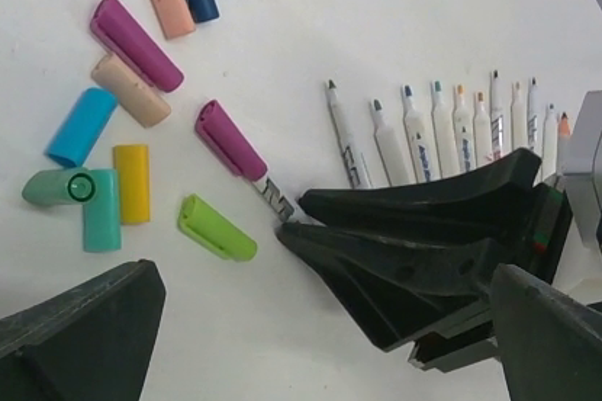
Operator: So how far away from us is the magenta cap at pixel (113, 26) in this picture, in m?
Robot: 0.210 meters or so.
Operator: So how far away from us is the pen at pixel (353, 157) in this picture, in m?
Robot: 0.329 meters or so.
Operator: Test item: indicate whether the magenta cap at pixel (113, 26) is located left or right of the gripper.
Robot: Left, as far as I can tell.
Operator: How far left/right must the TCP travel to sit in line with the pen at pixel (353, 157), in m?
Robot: Approximately 0.009 meters to the right.
